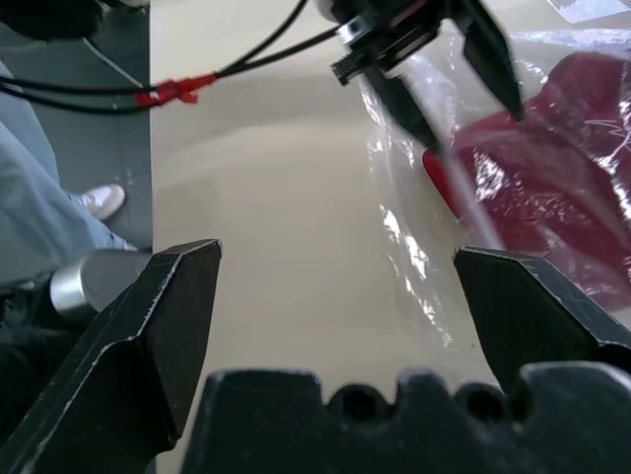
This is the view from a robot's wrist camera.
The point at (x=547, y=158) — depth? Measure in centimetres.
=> 21.7 centimetres
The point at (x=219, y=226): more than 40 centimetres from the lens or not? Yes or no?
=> no
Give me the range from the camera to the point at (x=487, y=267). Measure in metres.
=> 0.086 metres
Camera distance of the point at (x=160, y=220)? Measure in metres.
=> 0.279 metres
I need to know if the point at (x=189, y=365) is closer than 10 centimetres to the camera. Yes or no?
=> yes
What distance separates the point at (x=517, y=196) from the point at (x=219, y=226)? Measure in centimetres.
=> 18.3 centimetres
